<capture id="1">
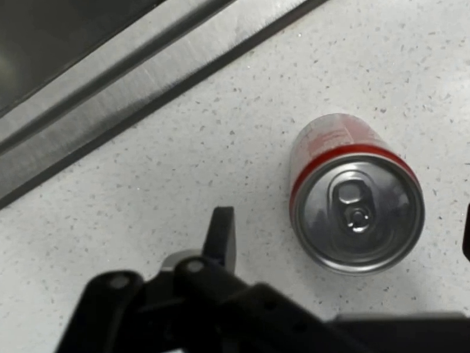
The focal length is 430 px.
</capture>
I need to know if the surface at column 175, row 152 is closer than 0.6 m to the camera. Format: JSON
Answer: {"estimate": true}
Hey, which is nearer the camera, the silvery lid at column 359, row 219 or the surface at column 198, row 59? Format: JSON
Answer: {"estimate": "silvery lid at column 359, row 219"}
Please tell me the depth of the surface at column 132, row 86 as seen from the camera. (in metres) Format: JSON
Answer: {"estimate_m": 0.283}
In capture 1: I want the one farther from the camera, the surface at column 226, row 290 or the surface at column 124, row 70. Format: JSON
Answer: {"estimate": "surface at column 124, row 70"}
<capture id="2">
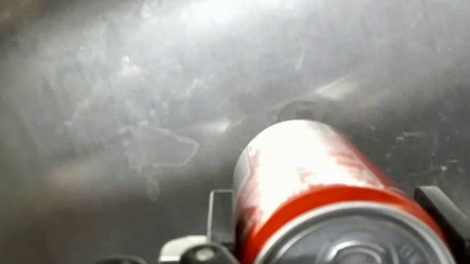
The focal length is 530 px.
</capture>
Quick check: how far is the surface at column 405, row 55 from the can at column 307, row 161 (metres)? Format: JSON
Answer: {"estimate_m": 0.103}
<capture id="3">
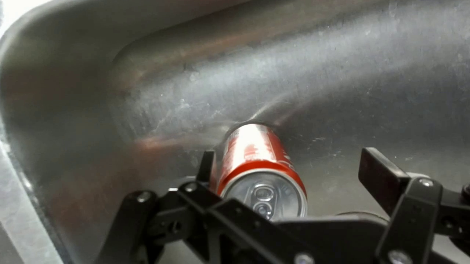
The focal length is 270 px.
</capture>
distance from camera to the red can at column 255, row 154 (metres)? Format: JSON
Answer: {"estimate_m": 0.177}
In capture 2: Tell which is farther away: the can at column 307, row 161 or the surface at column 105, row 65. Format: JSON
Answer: {"estimate": "surface at column 105, row 65"}
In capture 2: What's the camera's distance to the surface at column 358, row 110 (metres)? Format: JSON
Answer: {"estimate_m": 0.246}
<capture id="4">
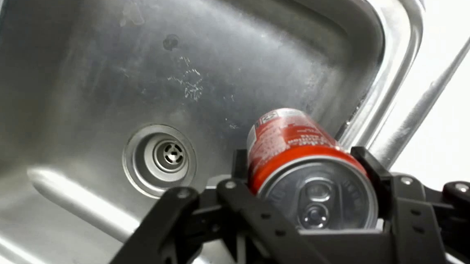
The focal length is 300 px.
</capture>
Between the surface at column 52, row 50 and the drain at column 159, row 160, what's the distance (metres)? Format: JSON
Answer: {"estimate_m": 0.203}
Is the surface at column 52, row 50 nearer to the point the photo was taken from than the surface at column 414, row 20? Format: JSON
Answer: {"estimate": false}
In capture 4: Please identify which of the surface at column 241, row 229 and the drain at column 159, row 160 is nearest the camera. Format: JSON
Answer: {"estimate": "surface at column 241, row 229"}
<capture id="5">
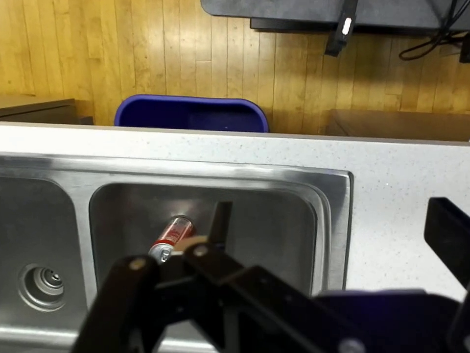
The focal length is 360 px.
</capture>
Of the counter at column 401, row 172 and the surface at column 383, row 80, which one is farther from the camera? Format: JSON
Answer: {"estimate": "surface at column 383, row 80"}
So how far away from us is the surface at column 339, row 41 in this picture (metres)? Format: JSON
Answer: {"estimate_m": 0.519}
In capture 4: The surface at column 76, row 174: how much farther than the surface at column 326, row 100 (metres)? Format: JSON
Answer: {"estimate_m": 0.079}
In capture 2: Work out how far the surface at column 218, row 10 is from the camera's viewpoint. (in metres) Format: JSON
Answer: {"estimate_m": 0.239}
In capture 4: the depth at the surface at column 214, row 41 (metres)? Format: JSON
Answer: {"estimate_m": 0.408}
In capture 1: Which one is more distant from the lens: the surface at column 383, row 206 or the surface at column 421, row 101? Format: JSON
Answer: {"estimate": "surface at column 421, row 101"}
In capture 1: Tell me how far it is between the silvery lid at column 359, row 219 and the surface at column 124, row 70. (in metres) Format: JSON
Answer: {"estimate_m": 0.182}
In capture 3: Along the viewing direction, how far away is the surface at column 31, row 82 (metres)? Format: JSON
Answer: {"estimate_m": 0.139}
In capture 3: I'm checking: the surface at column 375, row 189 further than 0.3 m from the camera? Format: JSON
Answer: {"estimate": false}
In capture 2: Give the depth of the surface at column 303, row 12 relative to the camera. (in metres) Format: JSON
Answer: {"estimate_m": 0.239}
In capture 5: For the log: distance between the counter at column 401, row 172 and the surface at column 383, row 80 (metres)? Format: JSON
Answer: {"estimate_m": 0.922}
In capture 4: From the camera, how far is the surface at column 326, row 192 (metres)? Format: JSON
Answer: {"estimate_m": 0.133}
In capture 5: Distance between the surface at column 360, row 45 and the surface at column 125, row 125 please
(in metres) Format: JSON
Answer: {"estimate_m": 0.874}
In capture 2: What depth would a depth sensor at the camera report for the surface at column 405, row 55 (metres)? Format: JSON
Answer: {"estimate_m": 0.242}
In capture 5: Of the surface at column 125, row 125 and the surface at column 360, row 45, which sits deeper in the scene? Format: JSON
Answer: {"estimate": "surface at column 360, row 45"}
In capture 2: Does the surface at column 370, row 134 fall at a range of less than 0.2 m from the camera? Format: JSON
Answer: {"estimate": false}
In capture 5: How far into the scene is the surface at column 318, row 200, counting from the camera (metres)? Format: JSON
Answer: {"estimate_m": 0.532}
